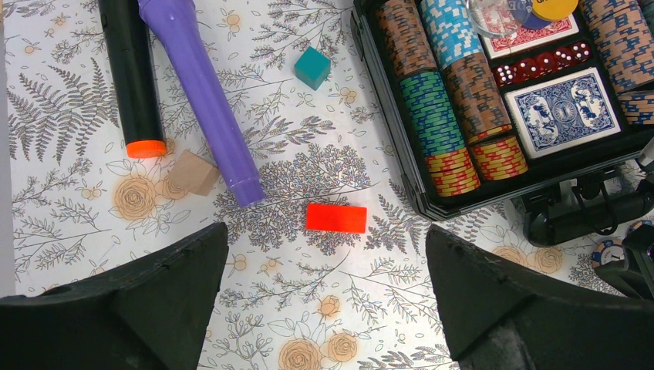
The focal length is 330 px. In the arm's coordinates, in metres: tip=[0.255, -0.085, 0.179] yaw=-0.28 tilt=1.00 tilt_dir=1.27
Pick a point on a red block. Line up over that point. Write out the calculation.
Red block: pixel (342, 219)
Where the gripper would land: (322, 229)
Gap right in the image ≈ 0.018 m
Gap up in the image ≈ 0.009 m
Image right, in the arm's axes = (cos(yaw), sin(yaw)) = (cos(-0.28), sin(-0.28)) = (0.961, -0.276)
Image up, in the arm's axes = (-sin(yaw), cos(yaw)) = (0.276, 0.961)
Move = gap right · image right + gap up · image up = 0.018 · (0.961, -0.276) + 0.009 · (0.276, 0.961) = (0.020, 0.004) m
Goal = tip + move = (0.255, -0.085) + (0.020, 0.004) = (0.275, -0.081) m
Distance to move = √(0.020² + 0.004²) = 0.02040 m
Already lined up (within 0.02 m)? 0.02040 ≥ 0.02, so no
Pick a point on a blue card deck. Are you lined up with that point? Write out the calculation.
Blue card deck: pixel (561, 109)
Where the gripper would land: (322, 229)
Gap right in the image ≈ 0.222 m
Gap up in the image ≈ 0.110 m
Image right, in the arm's axes = (cos(yaw), sin(yaw)) = (cos(-0.28), sin(-0.28)) = (0.961, -0.276)
Image up, in the arm's axes = (-sin(yaw), cos(yaw)) = (0.276, 0.961)
Move = gap right · image right + gap up · image up = 0.222 · (0.961, -0.276) + 0.110 · (0.276, 0.961) = (0.244, 0.044) m
Goal = tip + move = (0.255, -0.085) + (0.244, 0.044) = (0.499, -0.041) m
Distance to move = √(0.244² + 0.044²) = 0.248 m
Lined up (within 0.02 m)? 0.248 ≥ 0.02, so no
